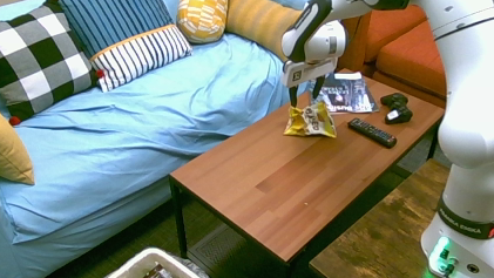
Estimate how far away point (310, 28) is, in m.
1.12
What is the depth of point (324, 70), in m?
1.43
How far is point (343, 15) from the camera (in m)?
1.06
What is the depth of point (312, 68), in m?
1.40
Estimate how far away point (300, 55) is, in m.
1.19
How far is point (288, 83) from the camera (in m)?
1.37
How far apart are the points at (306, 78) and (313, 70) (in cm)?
3.0
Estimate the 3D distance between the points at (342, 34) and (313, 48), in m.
0.09
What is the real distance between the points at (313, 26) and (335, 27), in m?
0.14
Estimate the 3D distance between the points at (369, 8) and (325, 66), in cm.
39.6
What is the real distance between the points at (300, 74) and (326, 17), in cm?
32.6
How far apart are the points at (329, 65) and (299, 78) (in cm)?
11.4
